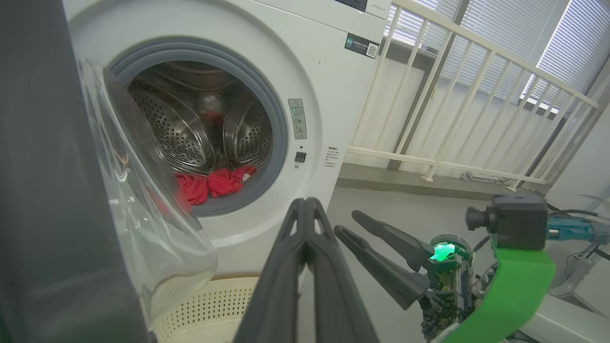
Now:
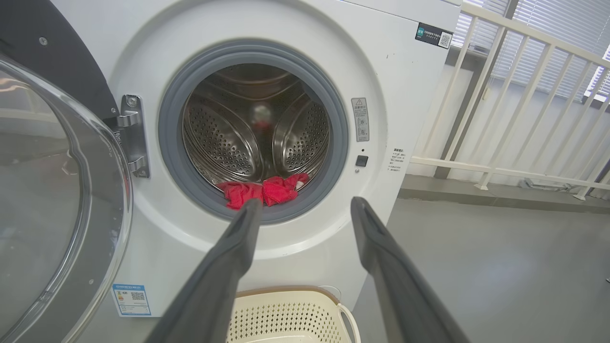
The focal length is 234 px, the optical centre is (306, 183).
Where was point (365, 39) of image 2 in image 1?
[298, 45]
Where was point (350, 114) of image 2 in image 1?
[288, 113]
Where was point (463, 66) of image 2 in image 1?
[414, 65]
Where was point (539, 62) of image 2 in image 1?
[481, 66]
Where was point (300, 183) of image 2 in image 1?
[247, 175]
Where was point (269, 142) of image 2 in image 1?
[219, 133]
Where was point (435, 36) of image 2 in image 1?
[363, 46]
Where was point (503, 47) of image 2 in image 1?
[452, 49]
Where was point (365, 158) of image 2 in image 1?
[303, 154]
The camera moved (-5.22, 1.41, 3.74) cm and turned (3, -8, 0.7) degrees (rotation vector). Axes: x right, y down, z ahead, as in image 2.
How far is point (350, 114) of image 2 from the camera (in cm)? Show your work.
Same point in image 1: (288, 113)
Lens distortion: small
Corrected for the turn = (288, 113) rotated by (-3, 8, -0.7) degrees = (320, 126)
Disparity in x = 320 - 350 = -30 px
Pixels from centre = 320 - 306 = 14 px
Depth = (focal length * move right - pixels from centre * move ahead) / disparity = (234 * (-5.22) - 14 * 3.74) / (-30) = (-1221.48 - 52.36) / (-30) = -1273.84 / (-30) = 42.5 cm
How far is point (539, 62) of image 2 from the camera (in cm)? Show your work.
Same point in image 1: (481, 66)
Lens distortion: too large to triangulate
Depth by eye: about 131.6 cm
